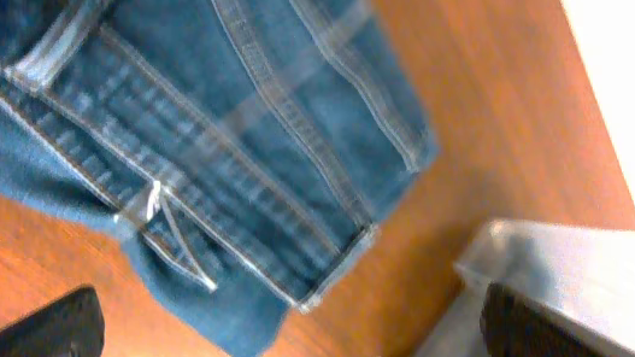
I'd like to know the distance between the point at column 466, row 288 and the point at column 105, row 168. Report lengths in mm. Leave out the unit.
Answer: 315
Depth-wise, which is further back, the point at column 270, row 302 or the point at column 105, row 168?
Answer: point at column 270, row 302
Need depth of the point at column 224, row 234 from the camera. Report lengths in mm. Leave out the unit.
Answer: 194
Checking: how far is the point at column 224, row 234 from the point at column 165, row 335 (mm)? Leave out the unit.
Answer: 89
So how far away from us is the point at column 248, row 188 in this picture (mm)? Leave out the unit.
Answer: 196
